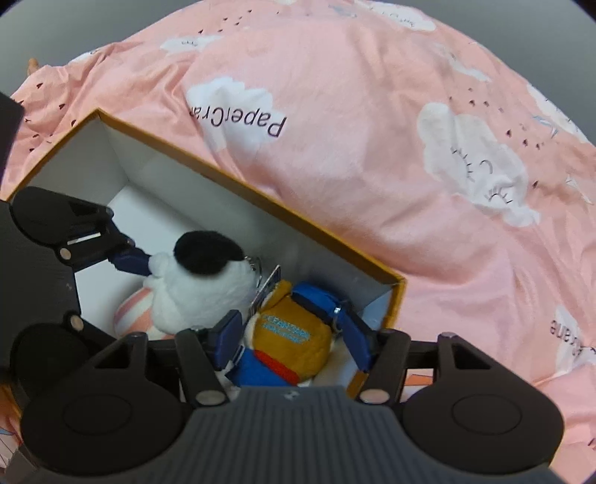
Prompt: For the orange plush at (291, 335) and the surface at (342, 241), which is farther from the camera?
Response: the orange plush at (291, 335)

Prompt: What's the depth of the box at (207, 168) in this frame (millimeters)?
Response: about 172 millimeters

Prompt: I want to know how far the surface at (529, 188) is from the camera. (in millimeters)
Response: about 291 millimeters

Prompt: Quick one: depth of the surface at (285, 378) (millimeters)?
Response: about 178 millimeters

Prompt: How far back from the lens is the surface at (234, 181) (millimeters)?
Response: about 168 millimeters

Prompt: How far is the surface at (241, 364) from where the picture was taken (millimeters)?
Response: about 178 millimeters

